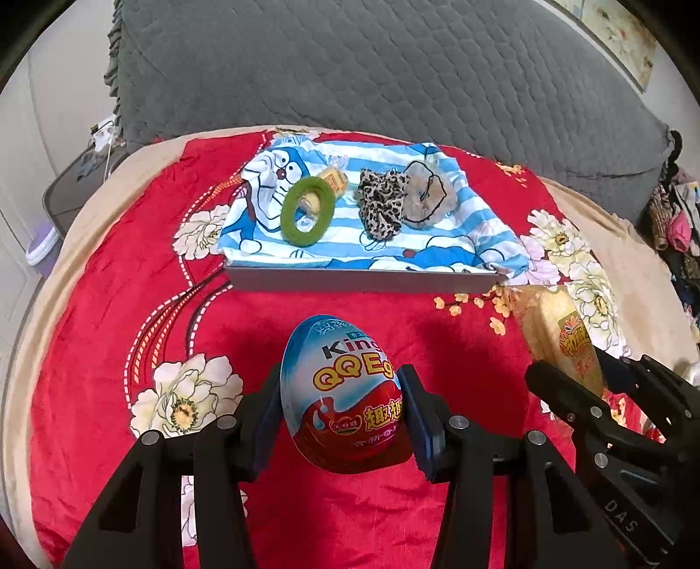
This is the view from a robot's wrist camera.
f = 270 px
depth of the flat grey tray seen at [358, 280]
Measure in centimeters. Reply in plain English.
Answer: The flat grey tray seen at [358, 280] is at a depth of 27.1 cm.
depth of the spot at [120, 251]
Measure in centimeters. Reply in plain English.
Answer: The spot at [120, 251] is at a depth of 26.5 cm.
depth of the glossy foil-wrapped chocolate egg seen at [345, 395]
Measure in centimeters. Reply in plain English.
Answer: The glossy foil-wrapped chocolate egg seen at [345, 395] is at a depth of 9.0 cm.
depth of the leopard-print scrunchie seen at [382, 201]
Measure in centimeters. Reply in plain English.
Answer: The leopard-print scrunchie seen at [382, 201] is at a depth of 31.6 cm.
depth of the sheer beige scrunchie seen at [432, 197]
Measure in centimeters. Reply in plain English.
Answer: The sheer beige scrunchie seen at [432, 197] is at a depth of 32.8 cm.
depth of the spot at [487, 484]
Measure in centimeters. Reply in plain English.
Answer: The spot at [487, 484] is at a depth of 5.0 cm.
